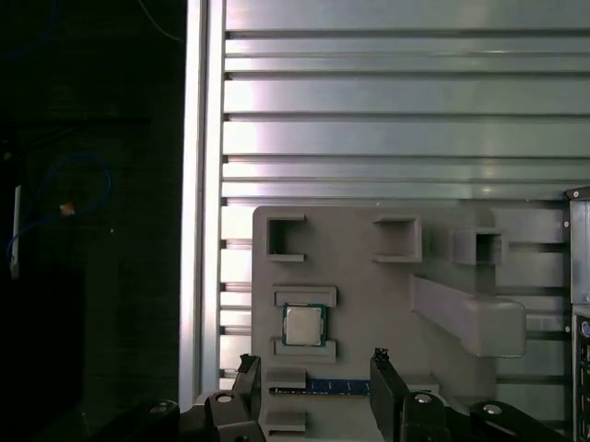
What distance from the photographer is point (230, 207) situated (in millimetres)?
342

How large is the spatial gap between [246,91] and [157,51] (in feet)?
3.568

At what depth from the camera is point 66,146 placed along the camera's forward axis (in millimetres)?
1231

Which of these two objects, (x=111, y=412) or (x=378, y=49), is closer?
(x=378, y=49)

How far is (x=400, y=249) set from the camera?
1.065 feet

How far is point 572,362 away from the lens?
31.4cm

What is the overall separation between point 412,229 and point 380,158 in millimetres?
79

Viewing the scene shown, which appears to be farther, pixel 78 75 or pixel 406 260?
pixel 78 75

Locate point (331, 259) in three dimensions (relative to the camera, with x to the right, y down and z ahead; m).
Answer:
(0.032, 0.030, 0.329)

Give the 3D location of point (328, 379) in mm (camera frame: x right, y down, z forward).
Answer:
(30, 138, 325)

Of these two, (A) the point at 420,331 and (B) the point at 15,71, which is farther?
(B) the point at 15,71

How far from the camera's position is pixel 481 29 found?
0.337 meters

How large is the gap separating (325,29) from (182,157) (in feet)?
3.164

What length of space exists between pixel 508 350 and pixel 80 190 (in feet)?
4.418

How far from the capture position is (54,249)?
1216 millimetres

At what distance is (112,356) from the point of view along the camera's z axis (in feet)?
3.924

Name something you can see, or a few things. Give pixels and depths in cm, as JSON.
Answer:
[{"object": "moulded plate", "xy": [369, 259], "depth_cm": 32.8}, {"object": "cpu", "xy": [301, 323], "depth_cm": 31.5}]

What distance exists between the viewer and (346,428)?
0.324 m
